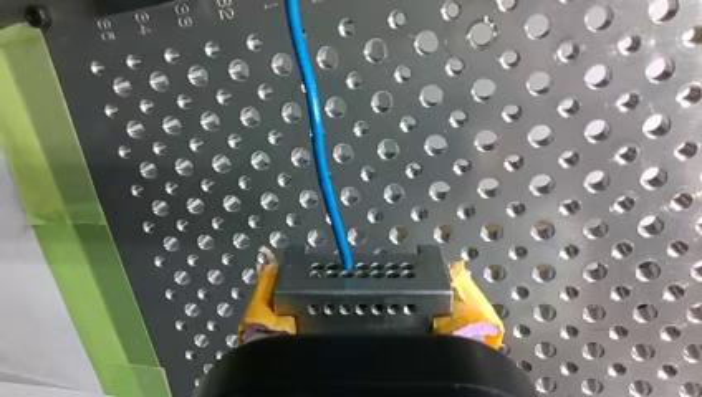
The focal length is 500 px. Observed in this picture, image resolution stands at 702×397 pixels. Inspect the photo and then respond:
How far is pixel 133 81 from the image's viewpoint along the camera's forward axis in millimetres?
228

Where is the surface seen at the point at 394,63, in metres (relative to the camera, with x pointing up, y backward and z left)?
(0.059, -0.197, -0.016)

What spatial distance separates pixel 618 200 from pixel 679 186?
0.021 metres

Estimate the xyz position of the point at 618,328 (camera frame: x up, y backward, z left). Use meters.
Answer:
(-0.051, -0.219, -0.116)

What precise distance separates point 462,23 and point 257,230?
13.1 cm

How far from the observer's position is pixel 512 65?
18.7 centimetres

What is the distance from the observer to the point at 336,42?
19.9 centimetres

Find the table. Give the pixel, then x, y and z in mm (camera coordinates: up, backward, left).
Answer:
[580,191], at (9, -198, -90)

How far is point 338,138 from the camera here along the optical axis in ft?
0.704

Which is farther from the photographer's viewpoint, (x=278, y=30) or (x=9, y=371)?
(x=9, y=371)

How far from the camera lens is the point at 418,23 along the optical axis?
0.621 feet

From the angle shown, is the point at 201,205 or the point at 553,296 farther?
the point at 201,205

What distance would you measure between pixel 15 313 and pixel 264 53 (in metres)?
0.239

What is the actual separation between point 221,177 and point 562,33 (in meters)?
0.156

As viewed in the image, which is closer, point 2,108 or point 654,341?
point 654,341

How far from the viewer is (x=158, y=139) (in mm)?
237

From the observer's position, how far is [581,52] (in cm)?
18.0

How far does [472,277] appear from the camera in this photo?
0.224 metres
